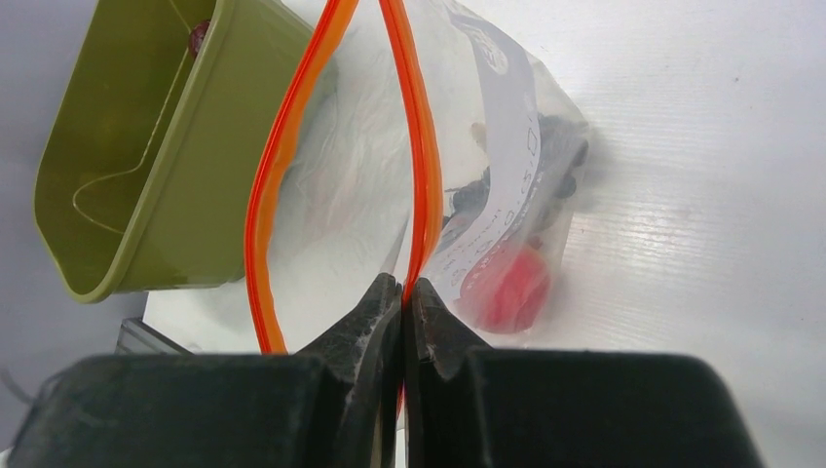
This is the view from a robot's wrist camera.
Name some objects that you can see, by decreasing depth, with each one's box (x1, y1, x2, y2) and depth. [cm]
1. green plastic bin: [34, 0, 312, 303]; 59.7 cm
2. dark red object: [188, 20, 210, 58]; 54.5 cm
3. red round object: [457, 246, 552, 333]; 31.6 cm

